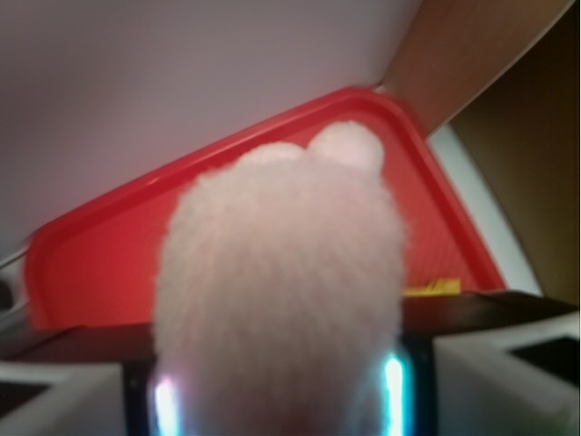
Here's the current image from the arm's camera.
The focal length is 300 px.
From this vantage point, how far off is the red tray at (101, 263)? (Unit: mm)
Around 270 mm.
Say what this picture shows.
A fuzzy, pale object with two rounded bumps at its top is seen close up between dark gripper fingers, with a red tray behind it.
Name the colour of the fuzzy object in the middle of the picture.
It is a pale, pinkish white.
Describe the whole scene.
A fuzzy, whitish object fills the centre of the view, close to the camera and between the gripper's fingers, which have glowing lights beside it. Behind it is a red tray with rounded corners, with a small piece of something yellow visible to the right of the fuzzy object. A plain greyish surface lies at the upper left, and brown surfaces are at the upper right.
